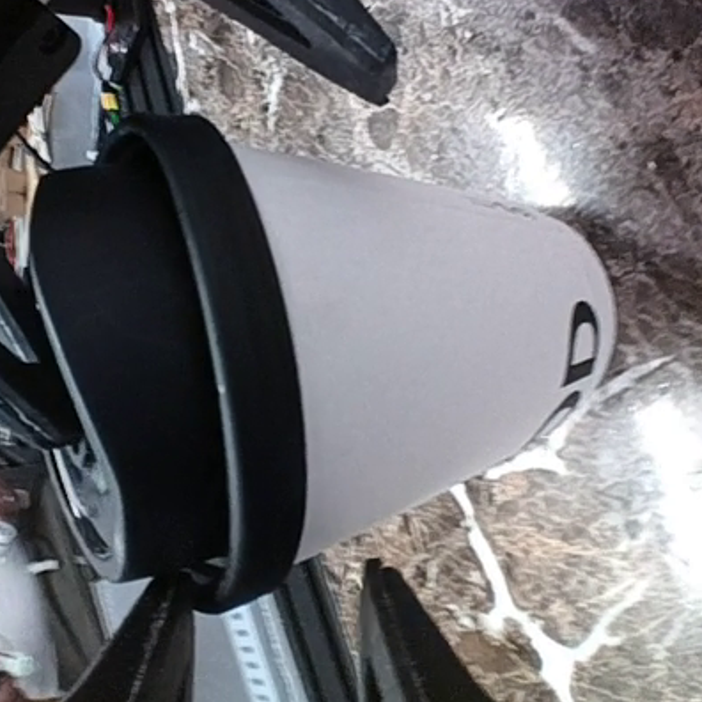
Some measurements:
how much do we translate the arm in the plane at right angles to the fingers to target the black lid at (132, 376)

left by 1.7cm, then up by 4.9cm

